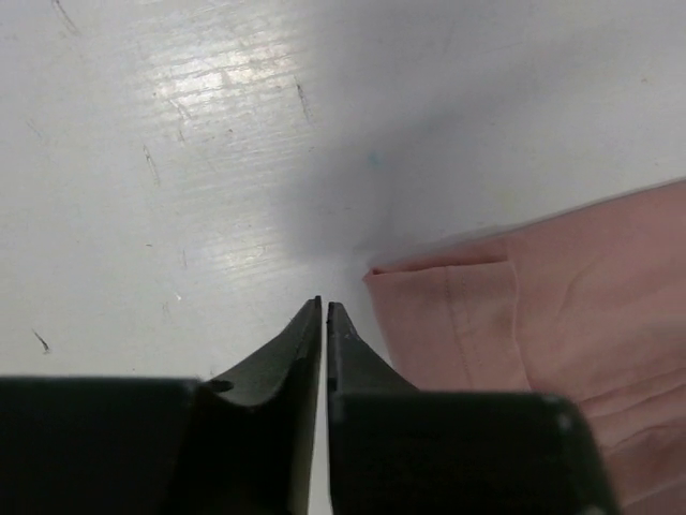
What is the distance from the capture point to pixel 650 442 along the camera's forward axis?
0.216 meters

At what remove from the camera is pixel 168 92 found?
0.503 ft

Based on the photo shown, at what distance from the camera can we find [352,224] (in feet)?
0.575

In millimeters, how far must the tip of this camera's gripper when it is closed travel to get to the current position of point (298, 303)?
43

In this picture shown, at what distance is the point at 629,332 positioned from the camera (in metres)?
0.196

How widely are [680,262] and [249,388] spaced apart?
19.8 cm

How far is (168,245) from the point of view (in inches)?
7.00

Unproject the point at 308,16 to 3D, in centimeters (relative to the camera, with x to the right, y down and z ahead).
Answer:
(-1.1, -8.4, 14.4)

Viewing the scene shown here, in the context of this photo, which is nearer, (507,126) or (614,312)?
(507,126)

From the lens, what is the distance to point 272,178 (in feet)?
0.547

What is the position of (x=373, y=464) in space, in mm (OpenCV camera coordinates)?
(2, 15, 30)

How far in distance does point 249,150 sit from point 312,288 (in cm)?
6.4

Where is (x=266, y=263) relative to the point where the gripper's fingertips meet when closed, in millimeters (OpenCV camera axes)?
(-27, -16, 33)

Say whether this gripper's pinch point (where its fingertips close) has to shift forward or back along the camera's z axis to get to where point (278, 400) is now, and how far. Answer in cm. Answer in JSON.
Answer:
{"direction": "back", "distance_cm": 8.8}

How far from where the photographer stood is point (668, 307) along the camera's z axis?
0.190 metres

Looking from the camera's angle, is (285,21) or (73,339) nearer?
(285,21)

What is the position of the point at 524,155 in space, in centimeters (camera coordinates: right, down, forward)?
(7.2, -4.2, 16.5)

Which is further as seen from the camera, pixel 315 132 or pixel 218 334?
pixel 218 334

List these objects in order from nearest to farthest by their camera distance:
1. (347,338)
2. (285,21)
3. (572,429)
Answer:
1. (572,429)
2. (347,338)
3. (285,21)

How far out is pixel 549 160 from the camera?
6.53 inches

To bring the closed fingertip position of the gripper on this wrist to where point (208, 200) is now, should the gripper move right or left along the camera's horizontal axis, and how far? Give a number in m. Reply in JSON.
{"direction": "left", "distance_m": 0.048}

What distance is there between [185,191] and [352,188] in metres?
0.067

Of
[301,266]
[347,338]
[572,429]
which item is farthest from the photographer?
[301,266]

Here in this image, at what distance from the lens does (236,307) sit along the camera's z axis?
191 millimetres

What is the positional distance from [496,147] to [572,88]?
0.034 meters

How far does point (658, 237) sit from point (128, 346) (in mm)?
244

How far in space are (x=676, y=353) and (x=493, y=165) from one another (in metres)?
0.133
